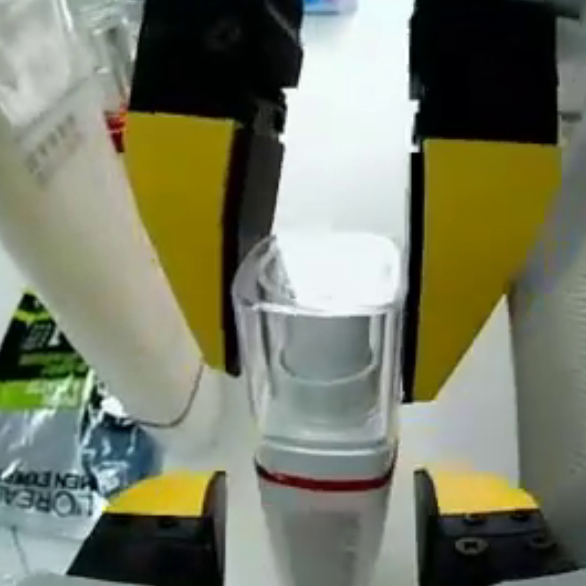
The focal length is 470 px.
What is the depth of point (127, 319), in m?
0.128
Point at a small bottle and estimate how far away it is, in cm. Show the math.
Location: (317, 297)
Edge pixels: (257, 425), (394, 425)
Apparent size = 394 - 257 = 137 px
Actual size: about 2.4 cm
Distance = focal length * actual size / apparent size = 470 * 2.4 / 137 = 8.2 cm
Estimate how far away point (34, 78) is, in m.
0.088
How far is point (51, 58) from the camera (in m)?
0.093
